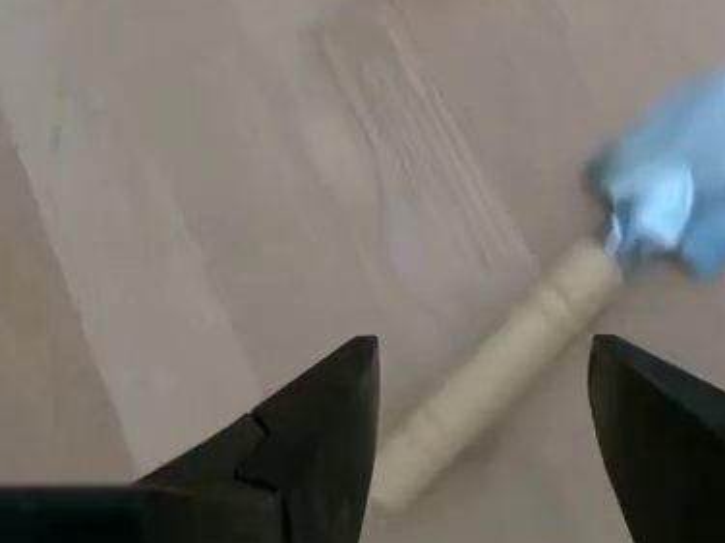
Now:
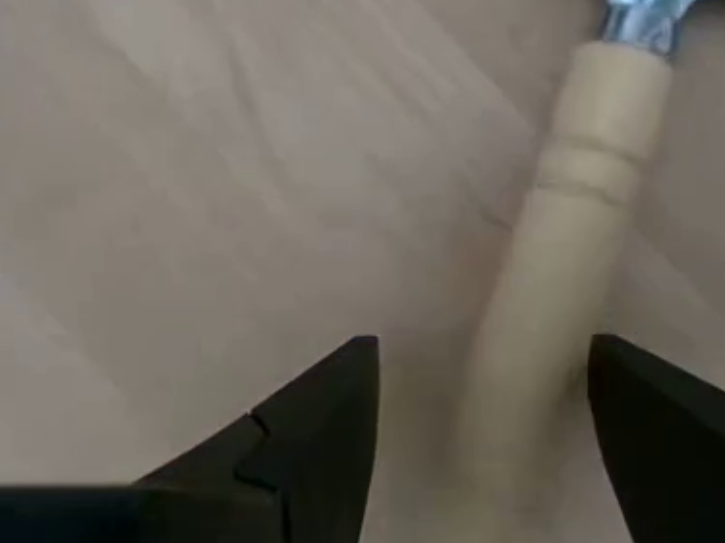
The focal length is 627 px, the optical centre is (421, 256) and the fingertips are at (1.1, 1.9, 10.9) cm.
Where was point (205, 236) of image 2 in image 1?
[329, 286]
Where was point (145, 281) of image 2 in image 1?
[285, 304]
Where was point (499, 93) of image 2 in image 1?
[526, 248]
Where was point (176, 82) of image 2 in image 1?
[342, 192]
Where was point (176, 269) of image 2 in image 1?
[305, 301]
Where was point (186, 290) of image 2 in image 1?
[307, 316]
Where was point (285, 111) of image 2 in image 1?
[400, 226]
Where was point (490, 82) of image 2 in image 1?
[523, 240]
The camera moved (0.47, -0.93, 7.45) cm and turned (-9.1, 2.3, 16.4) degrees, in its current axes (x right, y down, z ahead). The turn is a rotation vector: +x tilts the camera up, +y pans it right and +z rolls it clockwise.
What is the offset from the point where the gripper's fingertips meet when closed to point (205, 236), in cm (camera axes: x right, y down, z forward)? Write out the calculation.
Match in image 1: (329, 286)
Lens distortion: small
With the camera's turn undone = (329, 286) rotated by (9.1, -2.3, -16.4) degrees = (301, 216)
Shift in x = 301 - 205 = 96 px
Pixels from centre = 301 - 421 = -120 px
Depth = (focal length * move right - pixels from centre * move ahead) / shift = (627 * 0.47 - (-120) * 7.45) / 96 = (294.69 - (-894)) / 96 = 1188.69 / 96 = 12.4 cm
Right of the camera = (x - centre x) * depth / focal length = (205 - 421) * 12.4 / 627 = -4.3 cm
Down from the camera = (y - centre y) * depth / focal length = (236 - 256) * 12.4 / 627 = -0.4 cm
From the fingertips = (right, down, depth) - fingertips = (-4.3, -0.4, 12.4) - (1.1, 1.9, 10.9) = (-5.4, -2.3, 1.5) cm
Would the fingertips close on that exact spot? no
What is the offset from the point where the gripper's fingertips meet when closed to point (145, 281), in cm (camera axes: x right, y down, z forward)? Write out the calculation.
Match in image 1: (285, 304)
Lens distortion: small
With the camera's turn undone = (285, 304) rotated by (9.1, -2.3, -16.4) degrees = (264, 246)
Shift in x = 264 - 145 = 119 px
Pixels from centre = 264 - 421 = -157 px
Depth = (focal length * move right - pixels from centre * move ahead) / shift = (627 * 0.47 - (-157) * 7.45) / 119 = (294.69 - (-1169.65)) / 119 = 1464.34 / 119 = 12.3 cm
Right of the camera = (x - centre x) * depth / focal length = (145 - 421) * 12.3 / 627 = -5.4 cm
Down from the camera = (y - centre y) * depth / focal length = (281 - 256) * 12.3 / 627 = 0.5 cm
From the fingertips = (right, down, depth) - fingertips = (-5.4, 0.5, 12.3) - (1.1, 1.9, 10.9) = (-6.5, -1.4, 1.4) cm
Would the fingertips close on that exact spot? no
